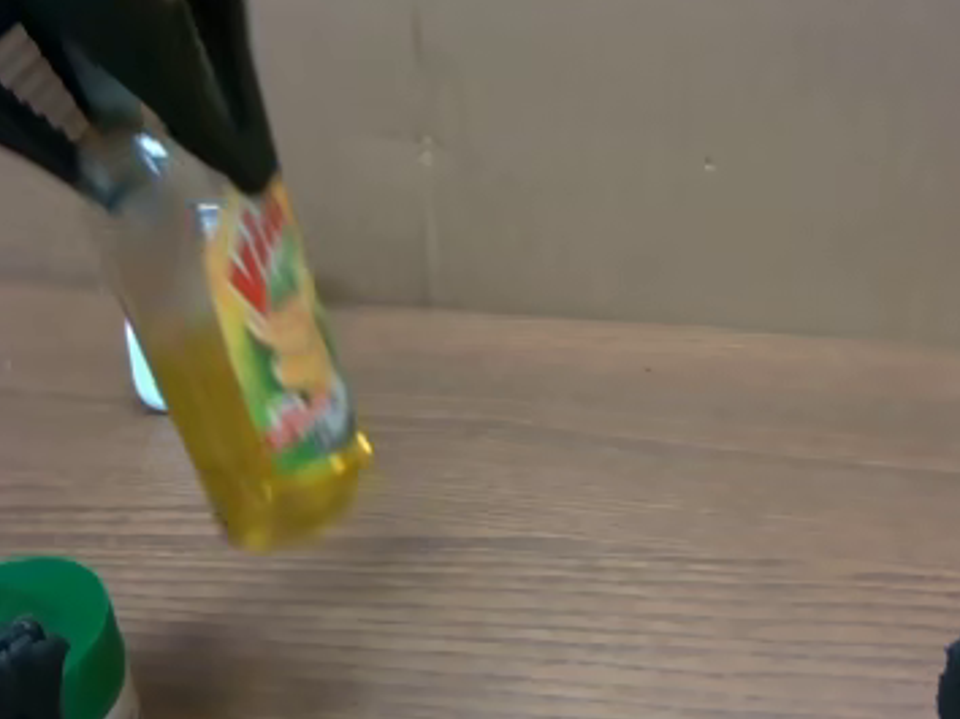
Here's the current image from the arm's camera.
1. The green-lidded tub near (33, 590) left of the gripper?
Yes
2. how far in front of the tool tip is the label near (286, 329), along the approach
0.159 meters
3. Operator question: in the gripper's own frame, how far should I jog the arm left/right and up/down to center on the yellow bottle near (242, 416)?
0.081 meters to the left, 0.051 meters down
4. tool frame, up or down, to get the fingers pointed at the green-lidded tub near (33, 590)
Down
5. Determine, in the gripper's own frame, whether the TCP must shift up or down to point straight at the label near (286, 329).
Down
